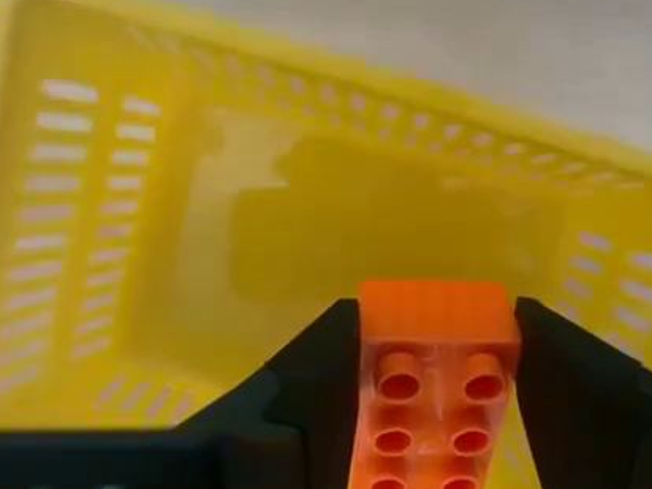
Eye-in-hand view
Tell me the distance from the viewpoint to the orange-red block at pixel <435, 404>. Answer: 98 mm
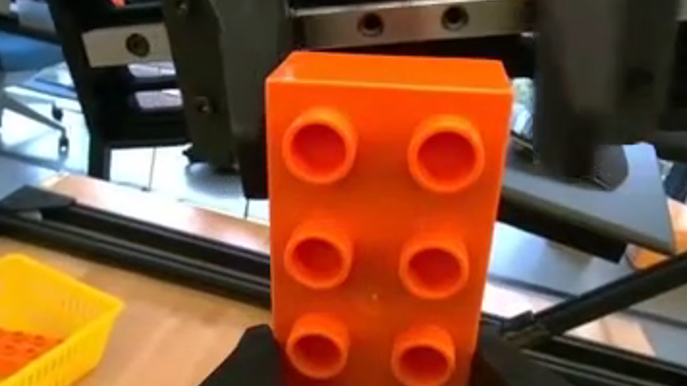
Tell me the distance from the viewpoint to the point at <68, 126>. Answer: 3212 mm
